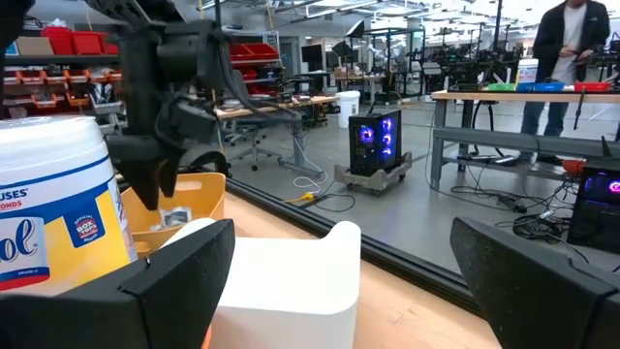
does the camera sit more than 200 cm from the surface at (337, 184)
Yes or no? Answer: Yes.
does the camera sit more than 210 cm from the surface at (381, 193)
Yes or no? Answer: Yes.
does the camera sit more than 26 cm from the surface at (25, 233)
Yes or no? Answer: No.
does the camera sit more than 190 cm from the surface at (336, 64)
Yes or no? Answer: Yes.
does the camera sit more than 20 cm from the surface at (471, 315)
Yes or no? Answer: Yes.
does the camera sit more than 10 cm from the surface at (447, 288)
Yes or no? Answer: Yes.
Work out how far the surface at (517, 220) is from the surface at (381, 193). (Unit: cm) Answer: 103 cm.
